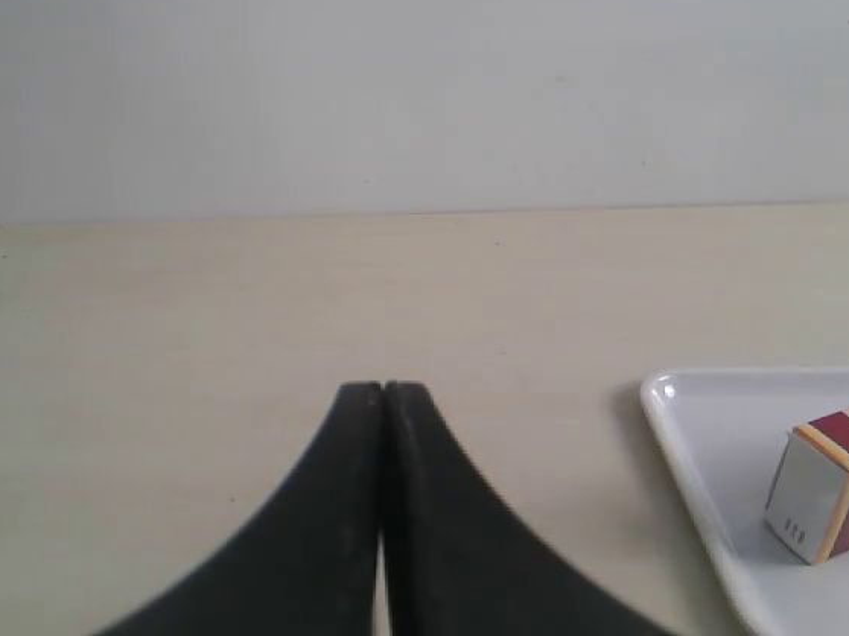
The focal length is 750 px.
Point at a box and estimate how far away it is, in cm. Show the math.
Pixel: (825, 490)
Edge pixels: (818, 419), (818, 563)
Span in the image = 563 - 419 = 144 px
Actual span ≈ 6.3 cm
Depth = focal length * actual span / span in the image = 750 * 6.3 / 144 = 32.8 cm
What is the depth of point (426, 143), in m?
0.67
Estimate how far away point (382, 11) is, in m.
0.62
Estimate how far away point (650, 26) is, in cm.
62.3
